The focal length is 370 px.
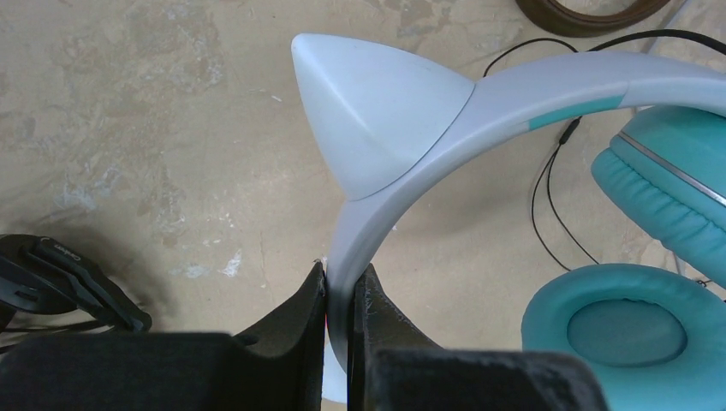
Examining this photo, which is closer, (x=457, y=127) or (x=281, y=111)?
(x=457, y=127)

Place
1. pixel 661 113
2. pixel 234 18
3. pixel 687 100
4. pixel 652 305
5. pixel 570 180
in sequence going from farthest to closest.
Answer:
pixel 570 180, pixel 234 18, pixel 652 305, pixel 661 113, pixel 687 100

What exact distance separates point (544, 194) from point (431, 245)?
0.379 ft

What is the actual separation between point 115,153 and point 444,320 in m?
0.344

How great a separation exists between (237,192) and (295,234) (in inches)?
2.58

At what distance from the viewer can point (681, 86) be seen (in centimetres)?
8.9

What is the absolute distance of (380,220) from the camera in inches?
4.09

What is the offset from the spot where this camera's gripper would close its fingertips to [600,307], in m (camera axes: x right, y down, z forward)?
(0.120, 0.023, 0.028)

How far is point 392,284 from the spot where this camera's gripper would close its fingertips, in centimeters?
21.2

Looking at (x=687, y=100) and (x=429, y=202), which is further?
(x=429, y=202)

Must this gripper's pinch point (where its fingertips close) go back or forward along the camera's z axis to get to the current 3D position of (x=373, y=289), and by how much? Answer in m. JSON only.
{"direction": "back", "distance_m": 0.039}

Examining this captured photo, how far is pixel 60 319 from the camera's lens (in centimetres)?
35.0

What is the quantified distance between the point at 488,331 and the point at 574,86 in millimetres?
318

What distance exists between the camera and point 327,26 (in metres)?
0.318

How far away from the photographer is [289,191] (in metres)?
0.338

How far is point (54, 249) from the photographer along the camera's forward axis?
0.296 m

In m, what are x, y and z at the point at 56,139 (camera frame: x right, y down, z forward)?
(-0.280, -0.063, 0.326)

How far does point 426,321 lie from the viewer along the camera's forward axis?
1.177ft

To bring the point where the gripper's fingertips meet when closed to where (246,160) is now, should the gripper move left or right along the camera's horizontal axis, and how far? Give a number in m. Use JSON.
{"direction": "left", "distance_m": 0.103}

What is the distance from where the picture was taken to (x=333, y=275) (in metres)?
0.115

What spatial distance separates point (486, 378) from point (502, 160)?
331mm

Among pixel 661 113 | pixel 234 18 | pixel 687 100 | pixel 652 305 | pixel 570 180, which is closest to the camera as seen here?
pixel 687 100

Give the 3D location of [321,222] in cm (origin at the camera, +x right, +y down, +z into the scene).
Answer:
(-4.4, 1.2, 34.2)

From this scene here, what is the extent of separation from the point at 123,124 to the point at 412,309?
31.5 cm

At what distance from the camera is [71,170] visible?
1.085 feet

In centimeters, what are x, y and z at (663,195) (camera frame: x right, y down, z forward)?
(8.9, -0.4, 11.0)

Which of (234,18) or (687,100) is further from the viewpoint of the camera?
(234,18)
